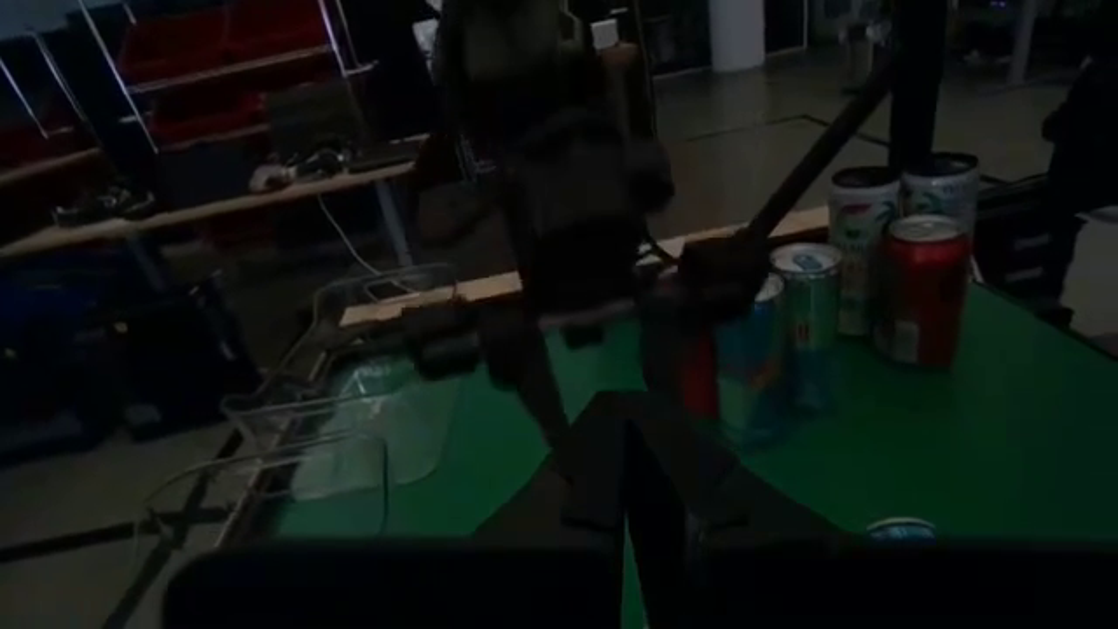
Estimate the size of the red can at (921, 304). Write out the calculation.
Physical size ≈ 12.7 cm
Edges: (916, 363), (929, 215)
Apparent size = sqrt((929 - 916)^2 + (363 - 215)^2) = 149 px
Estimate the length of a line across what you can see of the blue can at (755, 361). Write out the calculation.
Physical size ≈ 4.7 cm
Edges: (721, 362), (784, 361)
Apparent size = sqrt((784 - 721)^2 + (362 - 361)^2) = 63 px
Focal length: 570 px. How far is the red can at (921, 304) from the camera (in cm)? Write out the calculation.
Depth = focal length * physical size / apparent size = 570 * 12.7 / 149 = 48.6 cm
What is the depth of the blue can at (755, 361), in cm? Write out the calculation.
Depth = focal length * physical size / apparent size = 570 * 4.7 / 63 = 42.5 cm
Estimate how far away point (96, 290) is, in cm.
237.9
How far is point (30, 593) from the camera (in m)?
1.621
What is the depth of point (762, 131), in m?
4.001
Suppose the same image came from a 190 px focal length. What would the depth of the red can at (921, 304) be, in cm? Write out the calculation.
Depth = focal length * physical size / apparent size = 190 * 12.7 / 149 = 16.2 cm
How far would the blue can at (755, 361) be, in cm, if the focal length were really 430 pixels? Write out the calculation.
Depth = focal length * physical size / apparent size = 430 * 4.7 / 63 = 32.1 cm
